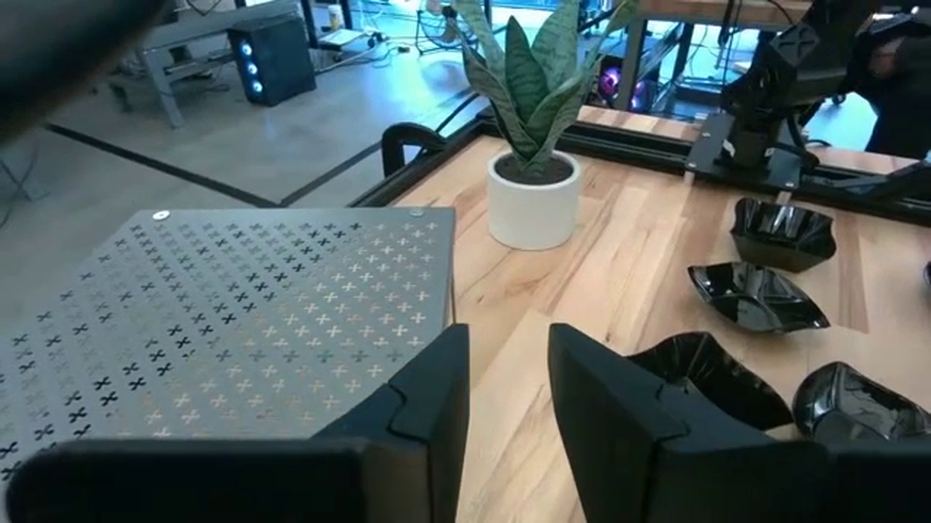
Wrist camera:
Prompt: Hey, is the white pot near (x=531, y=189) within 8 in of your fingertips right now?
Response: nope

Prompt: What's the approach distance from the fingertips to the grey perforated metal stand near (x=233, y=321)? Tell me briefly.
Response: 4.2 in from the fingertips.

Prompt: Where's the grey perforated metal stand near (x=233, y=321) relative to the claw, left or right? Tell me briefly.
Response: Left, as far as I can tell.

